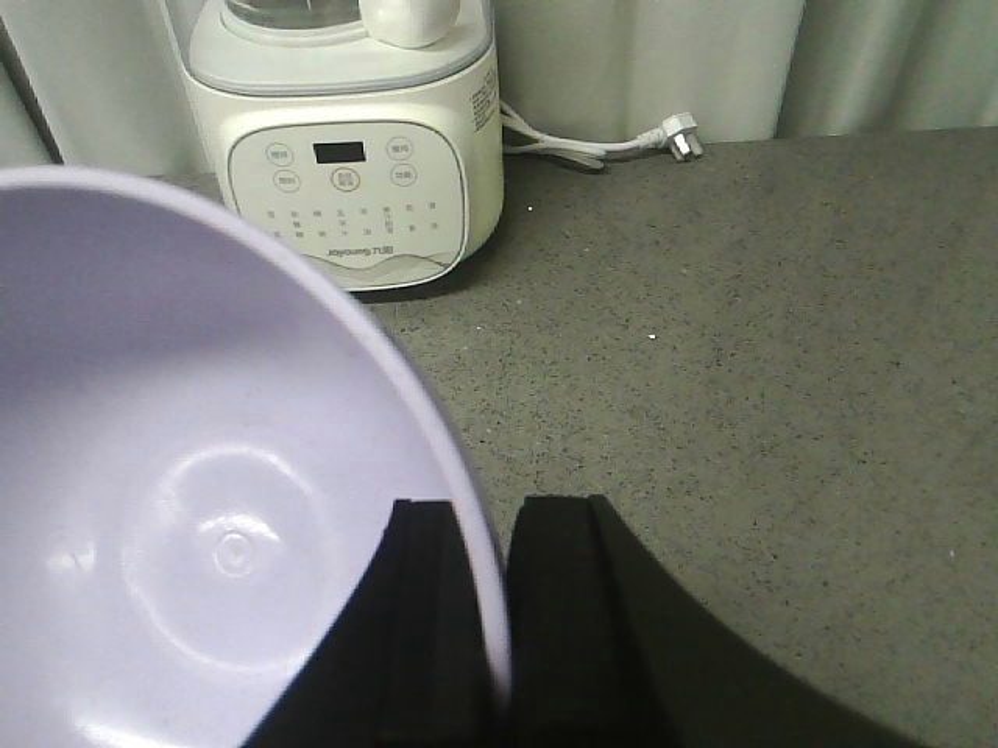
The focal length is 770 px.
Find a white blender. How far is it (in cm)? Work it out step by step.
Position in the image: (348, 112)
Edges: (205, 144), (501, 144)
Apparent size = 501 - 205 = 296 px
Physical size ≈ 19.2 cm
Depth = focal length * physical size / apparent size = 770 * 19.2 / 296 = 49.9 cm
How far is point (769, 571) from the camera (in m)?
0.418
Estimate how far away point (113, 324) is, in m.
0.137
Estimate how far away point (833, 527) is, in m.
0.435
